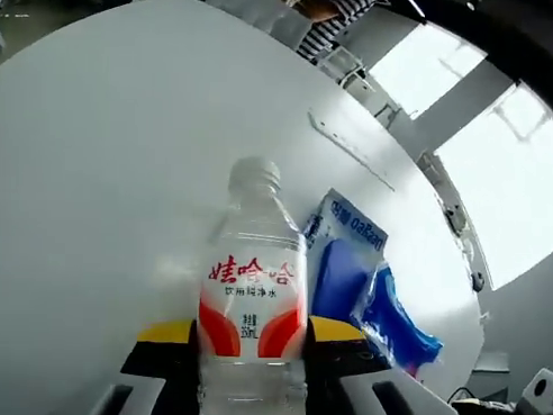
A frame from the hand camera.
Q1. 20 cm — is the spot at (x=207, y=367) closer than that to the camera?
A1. Yes

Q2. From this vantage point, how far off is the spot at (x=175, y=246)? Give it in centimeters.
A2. The depth is 14 cm.

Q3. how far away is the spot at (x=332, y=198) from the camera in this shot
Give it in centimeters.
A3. I'd estimate 27 cm.

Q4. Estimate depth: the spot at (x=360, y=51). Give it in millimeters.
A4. Somewhere near 4059 mm.

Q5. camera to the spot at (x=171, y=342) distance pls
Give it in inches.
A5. Around 3 in.

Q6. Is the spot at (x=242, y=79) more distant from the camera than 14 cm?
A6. Yes

